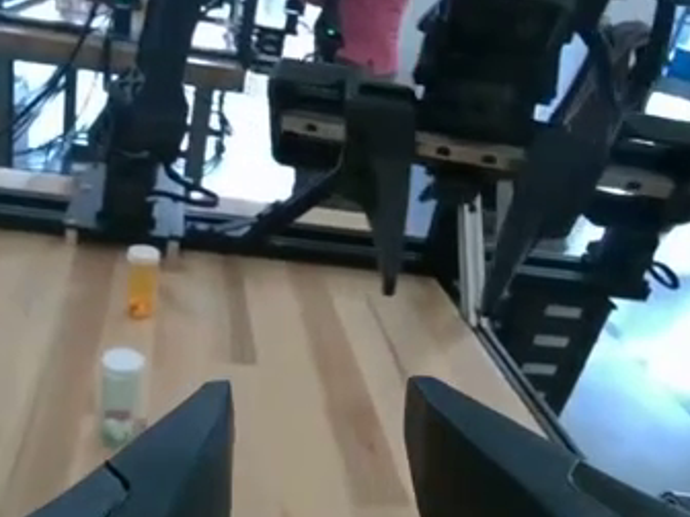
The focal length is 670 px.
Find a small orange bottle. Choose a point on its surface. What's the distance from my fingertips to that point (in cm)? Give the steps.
Where the fingertips would meet: at (319, 409), depth: about 11.0 cm
Small orange bottle: at (142, 255), depth: about 57.9 cm
Forward = object depth - fingertip depth = 57.9 - 11.0 = 46.9 cm
Right of the fingertips: about -11.0 cm
Down from the fingertips: about -5.2 cm
Total distance = sqrt(forward^2 + right^2 + down^2) = sqrt(46.9^2 + (-11.0)^2 + (-5.2)^2) = 48.5 cm
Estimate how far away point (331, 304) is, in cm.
68.7
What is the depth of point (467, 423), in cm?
8.6
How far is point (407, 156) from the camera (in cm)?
27.5
